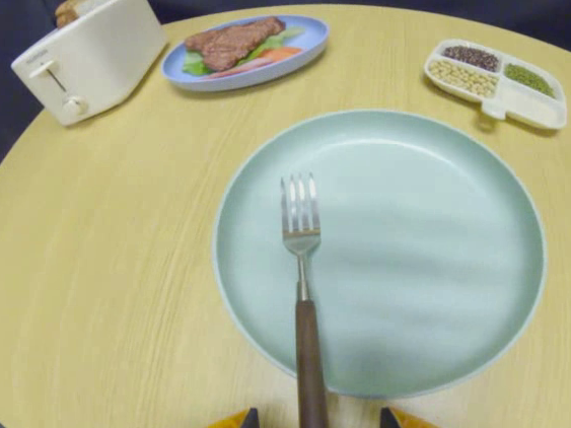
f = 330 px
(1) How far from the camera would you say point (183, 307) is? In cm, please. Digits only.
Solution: 19.9
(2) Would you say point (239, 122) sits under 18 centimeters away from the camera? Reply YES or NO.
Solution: NO.
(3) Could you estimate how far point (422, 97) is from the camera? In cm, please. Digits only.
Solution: 28.3
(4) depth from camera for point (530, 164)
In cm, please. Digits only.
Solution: 22.3
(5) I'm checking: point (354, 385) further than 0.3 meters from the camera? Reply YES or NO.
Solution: NO.
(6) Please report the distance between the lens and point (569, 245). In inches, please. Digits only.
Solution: 6.9
